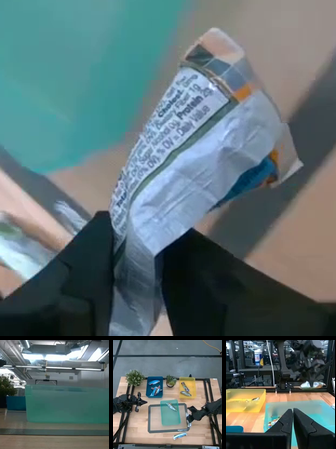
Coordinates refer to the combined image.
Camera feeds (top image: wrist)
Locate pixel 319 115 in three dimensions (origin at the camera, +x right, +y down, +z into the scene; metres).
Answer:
(0.070, -0.025, 0.180)

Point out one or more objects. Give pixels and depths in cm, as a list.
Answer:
- silvery-white granola bar (201,138): 7.5 cm

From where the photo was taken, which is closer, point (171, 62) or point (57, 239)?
point (171, 62)

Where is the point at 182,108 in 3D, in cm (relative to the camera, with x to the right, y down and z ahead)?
(0.3, -1.3, 7.7)

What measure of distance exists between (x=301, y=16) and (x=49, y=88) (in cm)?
16.3

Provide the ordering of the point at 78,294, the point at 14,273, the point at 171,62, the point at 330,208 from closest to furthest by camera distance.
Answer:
the point at 78,294 < the point at 330,208 < the point at 171,62 < the point at 14,273

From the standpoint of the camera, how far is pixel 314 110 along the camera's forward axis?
7.11 inches

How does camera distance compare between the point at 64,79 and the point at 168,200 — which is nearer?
the point at 168,200

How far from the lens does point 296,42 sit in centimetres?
18.0

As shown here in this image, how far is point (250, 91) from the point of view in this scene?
7.7cm

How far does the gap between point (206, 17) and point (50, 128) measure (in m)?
0.13

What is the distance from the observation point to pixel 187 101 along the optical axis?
0.253 ft

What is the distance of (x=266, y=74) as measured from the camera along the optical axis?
187 mm

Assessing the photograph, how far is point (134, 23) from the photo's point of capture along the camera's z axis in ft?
0.69

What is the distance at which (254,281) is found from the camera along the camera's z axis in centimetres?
6.8

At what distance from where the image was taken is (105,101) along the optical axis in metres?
0.23

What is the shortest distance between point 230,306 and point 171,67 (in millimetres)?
165

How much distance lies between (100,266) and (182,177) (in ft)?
0.08
